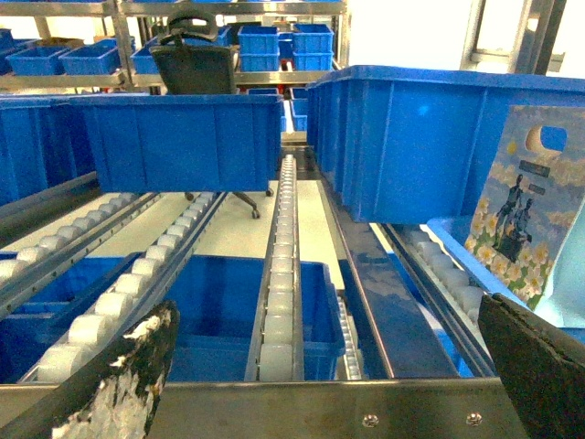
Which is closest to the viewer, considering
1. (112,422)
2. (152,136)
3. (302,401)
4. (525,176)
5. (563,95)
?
(112,422)

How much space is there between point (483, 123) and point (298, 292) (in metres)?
0.27

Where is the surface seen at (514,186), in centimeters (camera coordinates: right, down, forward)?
(18.0, -3.6, 31.0)

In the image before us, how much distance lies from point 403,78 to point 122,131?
1.589 ft

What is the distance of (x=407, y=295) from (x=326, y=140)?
1.241ft

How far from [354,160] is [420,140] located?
75mm

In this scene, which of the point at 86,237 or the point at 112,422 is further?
the point at 86,237

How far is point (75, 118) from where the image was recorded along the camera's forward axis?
673 mm

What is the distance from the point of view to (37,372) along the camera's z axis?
0.877ft

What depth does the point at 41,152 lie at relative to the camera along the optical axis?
0.60 metres

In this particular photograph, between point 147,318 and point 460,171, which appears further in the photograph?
point 460,171

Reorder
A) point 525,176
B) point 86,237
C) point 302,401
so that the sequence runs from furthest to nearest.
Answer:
point 86,237 → point 525,176 → point 302,401

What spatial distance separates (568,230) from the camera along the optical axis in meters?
0.24

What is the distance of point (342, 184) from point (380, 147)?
0.11 m

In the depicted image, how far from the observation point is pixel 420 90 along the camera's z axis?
375mm

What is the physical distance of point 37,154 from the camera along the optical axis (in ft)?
1.95

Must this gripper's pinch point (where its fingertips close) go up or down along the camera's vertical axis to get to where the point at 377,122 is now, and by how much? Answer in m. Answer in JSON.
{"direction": "up", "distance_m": 0.134}

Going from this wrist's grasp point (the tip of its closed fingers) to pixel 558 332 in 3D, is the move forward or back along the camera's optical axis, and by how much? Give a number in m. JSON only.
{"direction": "back", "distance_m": 0.020}

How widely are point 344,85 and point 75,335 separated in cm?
37.7

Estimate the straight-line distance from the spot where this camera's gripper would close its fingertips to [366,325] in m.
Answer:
0.17

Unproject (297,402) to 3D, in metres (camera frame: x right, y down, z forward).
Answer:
(-0.002, 0.091, 0.192)

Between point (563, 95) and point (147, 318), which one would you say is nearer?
point (147, 318)

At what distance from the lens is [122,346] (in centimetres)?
7.8

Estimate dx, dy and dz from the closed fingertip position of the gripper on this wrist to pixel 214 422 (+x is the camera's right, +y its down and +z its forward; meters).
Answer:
(-0.054, 0.079, 0.091)

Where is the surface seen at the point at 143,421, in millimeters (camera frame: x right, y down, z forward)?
(-35, 43, 81)

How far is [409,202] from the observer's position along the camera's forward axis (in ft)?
1.39

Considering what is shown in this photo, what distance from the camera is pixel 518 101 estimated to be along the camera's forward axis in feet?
1.26
